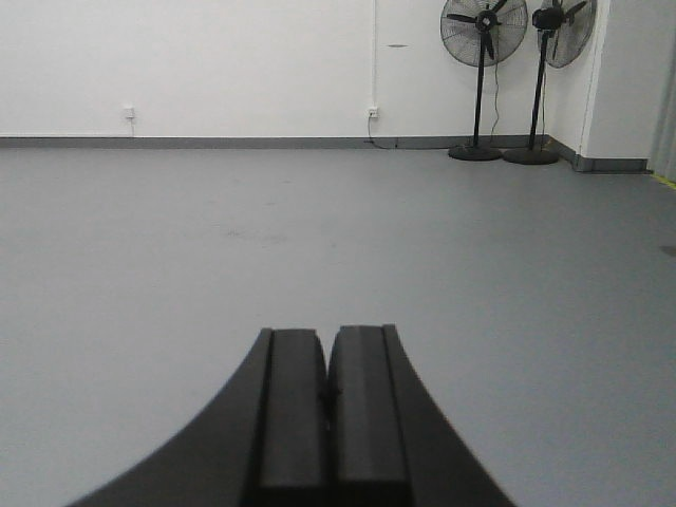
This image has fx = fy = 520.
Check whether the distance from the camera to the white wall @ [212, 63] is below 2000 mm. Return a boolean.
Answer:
False
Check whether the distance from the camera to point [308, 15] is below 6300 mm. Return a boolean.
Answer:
True
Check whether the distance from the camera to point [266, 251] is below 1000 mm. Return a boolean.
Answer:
False
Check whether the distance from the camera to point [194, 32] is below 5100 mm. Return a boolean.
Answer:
True
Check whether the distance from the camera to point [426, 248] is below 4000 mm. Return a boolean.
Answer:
True
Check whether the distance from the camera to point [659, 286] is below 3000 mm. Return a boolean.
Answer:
True
